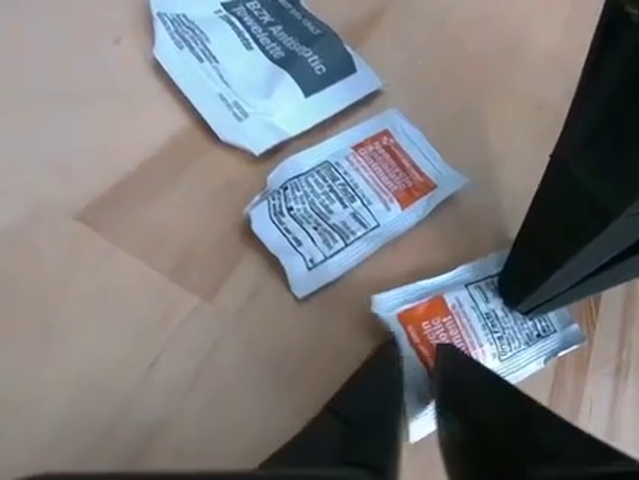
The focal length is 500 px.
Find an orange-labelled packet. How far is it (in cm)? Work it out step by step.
Pixel: (354, 195)
Edge pixels: (317, 146), (384, 243)
Apparent span = sqrt((384 - 317)^2 + (243 - 146)^2) = 118 px
True span: about 3.0 cm
Depth = focal length * true span / apparent span = 500 * 3.0 / 118 = 12.7 cm
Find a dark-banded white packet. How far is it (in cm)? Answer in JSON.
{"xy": [259, 62], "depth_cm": 12.7}
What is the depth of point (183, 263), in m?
0.103
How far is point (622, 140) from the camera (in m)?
0.107
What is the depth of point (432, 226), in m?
0.137
